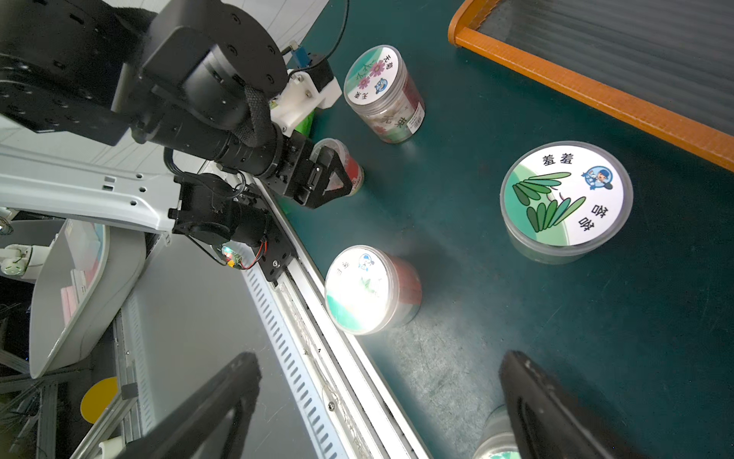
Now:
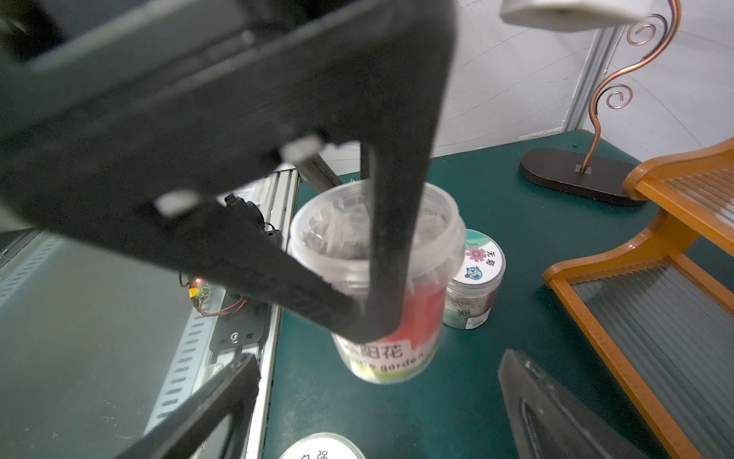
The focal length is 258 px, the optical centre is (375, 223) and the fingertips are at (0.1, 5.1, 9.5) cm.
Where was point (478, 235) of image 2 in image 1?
[372, 52]
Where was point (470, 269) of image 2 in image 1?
[378, 84]
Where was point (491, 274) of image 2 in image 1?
[393, 74]
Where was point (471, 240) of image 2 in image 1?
[369, 62]
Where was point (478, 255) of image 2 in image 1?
[378, 68]
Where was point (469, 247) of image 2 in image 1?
[370, 68]
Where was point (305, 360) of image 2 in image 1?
[326, 238]
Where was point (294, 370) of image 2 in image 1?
[324, 248]
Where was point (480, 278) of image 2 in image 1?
[387, 84]
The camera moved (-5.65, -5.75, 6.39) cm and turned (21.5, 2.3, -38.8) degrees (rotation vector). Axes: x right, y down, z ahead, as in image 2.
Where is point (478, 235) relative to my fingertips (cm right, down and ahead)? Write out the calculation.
Match in image 1: (372, 52)
Lens distortion: small, but non-square pixels can throw off triangulation
Depth by eye: about 32.6 cm
Right of the camera = (x - centre x) * depth / focal length = (478 - 375) * 32.6 / 258 = 13.0 cm
Down from the camera = (y - centre y) * depth / focal length = (235 - 223) * 32.6 / 258 = 1.5 cm
From the fingertips = (right, down, depth) - fingertips = (13.0, 1.5, 32.6) - (0.1, 5.1, 9.5) = (12.9, -3.6, 23.1) cm
Is that point where the fingertips would close? no
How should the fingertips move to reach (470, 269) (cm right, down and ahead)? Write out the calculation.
Match in image 1: (378, 84)
Lens distortion: small, but non-square pixels can throw off triangulation
Depth by eye: about 29.0 cm
Right of the camera: about 10.7 cm
Down from the camera: about 4.8 cm
From the fingertips = (right, down, depth) - fingertips = (10.7, 4.8, 29.0) - (0.1, 5.1, 9.5) = (10.6, -0.3, 19.5) cm
Is that point where the fingertips would close? no
